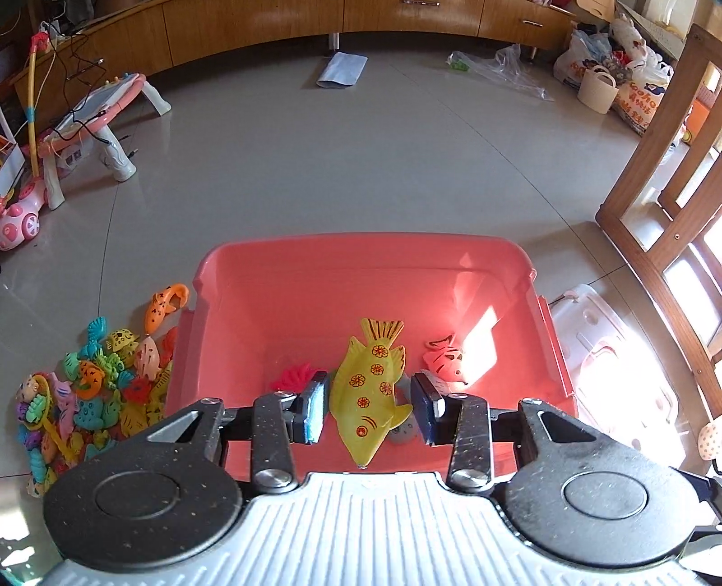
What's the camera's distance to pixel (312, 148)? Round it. Roughly 58 centimeters from the viewpoint.
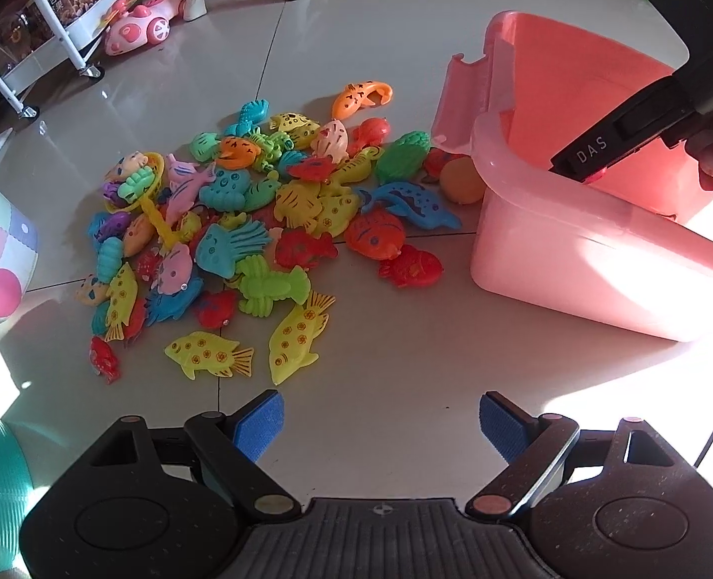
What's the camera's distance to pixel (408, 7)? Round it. Roughly 48 centimeters from the viewpoint.
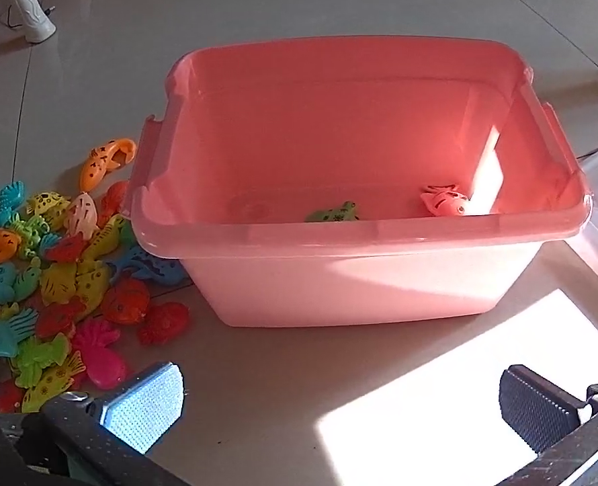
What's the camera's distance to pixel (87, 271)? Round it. Roughly 43 centimeters from the viewpoint.
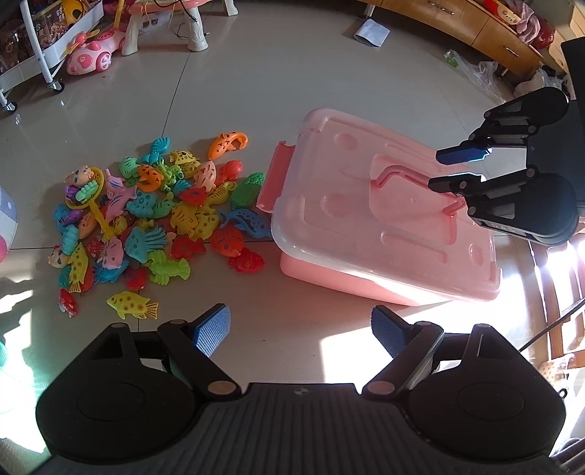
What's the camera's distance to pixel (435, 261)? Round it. Roughly 25 centimeters from the viewpoint.
